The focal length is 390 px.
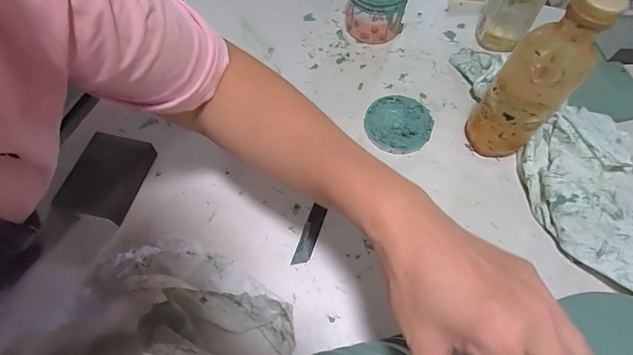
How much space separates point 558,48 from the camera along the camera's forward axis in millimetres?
357

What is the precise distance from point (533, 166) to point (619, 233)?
0.107m

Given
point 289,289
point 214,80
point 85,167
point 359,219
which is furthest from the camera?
point 85,167

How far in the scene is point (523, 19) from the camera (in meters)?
0.543

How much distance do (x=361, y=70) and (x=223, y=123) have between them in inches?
11.70

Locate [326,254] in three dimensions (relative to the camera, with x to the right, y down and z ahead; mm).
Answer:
(11, 84, 423)

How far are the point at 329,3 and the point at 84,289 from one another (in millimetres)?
521

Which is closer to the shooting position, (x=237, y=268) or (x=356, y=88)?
(x=237, y=268)

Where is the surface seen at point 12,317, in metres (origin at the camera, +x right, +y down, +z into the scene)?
(-0.302, 0.139, 0.387)

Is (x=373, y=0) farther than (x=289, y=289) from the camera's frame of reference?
Yes

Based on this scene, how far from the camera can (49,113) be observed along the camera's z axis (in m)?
0.252

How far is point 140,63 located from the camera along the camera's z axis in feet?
0.810

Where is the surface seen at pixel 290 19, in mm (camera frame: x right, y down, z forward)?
(-40, -245, 603)

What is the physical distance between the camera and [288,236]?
0.428 m

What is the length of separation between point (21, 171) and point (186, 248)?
0.165 m

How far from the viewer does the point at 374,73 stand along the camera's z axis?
0.547m

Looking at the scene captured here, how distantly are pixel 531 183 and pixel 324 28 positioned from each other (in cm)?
36.3

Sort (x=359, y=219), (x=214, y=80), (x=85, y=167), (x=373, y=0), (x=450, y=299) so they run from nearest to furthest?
(x=450, y=299)
(x=359, y=219)
(x=214, y=80)
(x=85, y=167)
(x=373, y=0)

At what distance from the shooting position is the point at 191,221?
0.441m

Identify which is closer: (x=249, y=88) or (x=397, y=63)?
(x=249, y=88)

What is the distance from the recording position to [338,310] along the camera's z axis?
392 mm

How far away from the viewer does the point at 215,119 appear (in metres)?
0.315

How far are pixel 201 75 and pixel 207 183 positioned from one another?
0.631 feet
